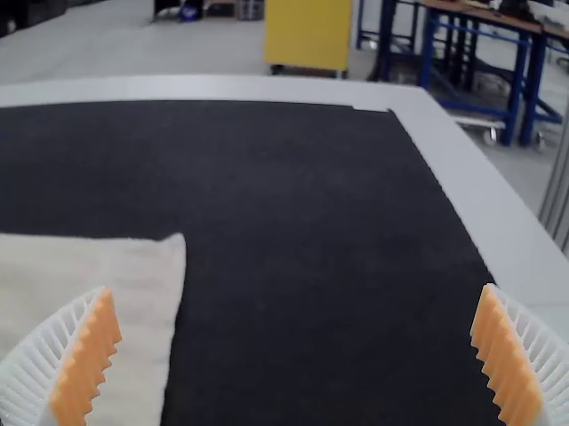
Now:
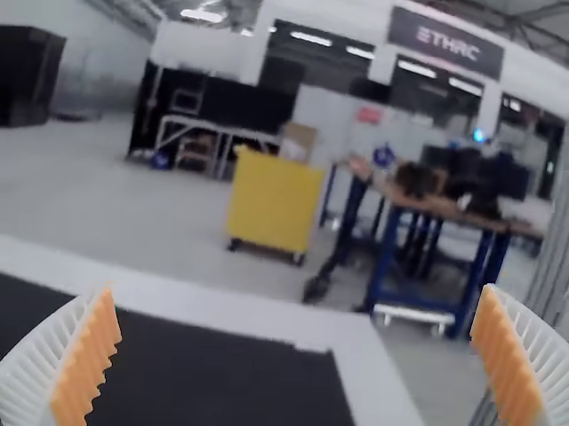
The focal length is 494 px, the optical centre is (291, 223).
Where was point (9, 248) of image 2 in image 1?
[40, 87]
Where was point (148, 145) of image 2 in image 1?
[174, 4]
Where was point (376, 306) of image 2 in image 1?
hidden
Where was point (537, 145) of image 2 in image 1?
out of view
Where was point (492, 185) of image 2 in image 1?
out of view
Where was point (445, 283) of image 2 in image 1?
[490, 93]
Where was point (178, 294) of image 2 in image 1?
[223, 82]
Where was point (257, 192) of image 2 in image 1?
[290, 18]
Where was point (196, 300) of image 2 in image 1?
[242, 85]
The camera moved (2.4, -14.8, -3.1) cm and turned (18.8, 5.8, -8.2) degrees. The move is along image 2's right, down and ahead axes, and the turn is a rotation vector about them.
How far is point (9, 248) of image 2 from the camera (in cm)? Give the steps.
In image 1: (40, 87)
Lens distortion: too large to triangulate
Estimated depth ≈ 100.1 cm
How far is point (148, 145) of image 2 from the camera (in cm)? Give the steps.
In image 1: (174, 4)
Lens distortion: too large to triangulate
Estimated depth ≈ 560.4 cm
